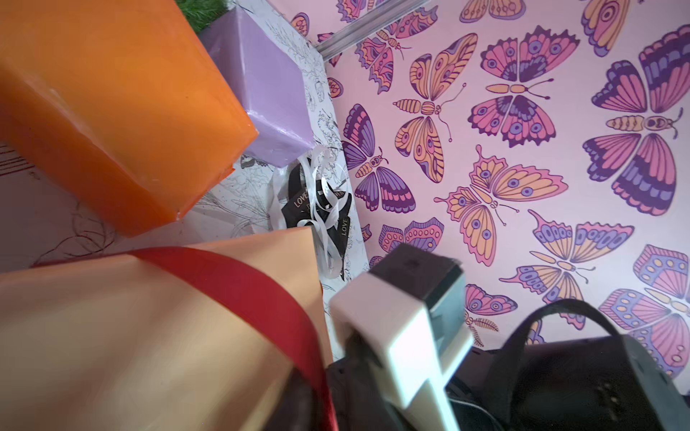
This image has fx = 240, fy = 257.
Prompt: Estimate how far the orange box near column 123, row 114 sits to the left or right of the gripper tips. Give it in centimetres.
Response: From here, 13 centimetres to the left.

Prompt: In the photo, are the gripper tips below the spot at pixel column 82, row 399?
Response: No.

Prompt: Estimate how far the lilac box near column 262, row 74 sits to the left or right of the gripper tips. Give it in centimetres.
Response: From here, 9 centimetres to the left.

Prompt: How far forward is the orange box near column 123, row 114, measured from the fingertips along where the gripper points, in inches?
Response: 4 inches along the approach axis.

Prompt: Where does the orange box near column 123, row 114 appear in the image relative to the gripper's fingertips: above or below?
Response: In the image, the orange box near column 123, row 114 is above the gripper's fingertips.

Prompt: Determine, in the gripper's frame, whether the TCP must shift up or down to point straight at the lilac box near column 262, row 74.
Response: Move the gripper up.

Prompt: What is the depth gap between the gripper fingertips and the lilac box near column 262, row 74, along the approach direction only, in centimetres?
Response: Estimated 27 centimetres.

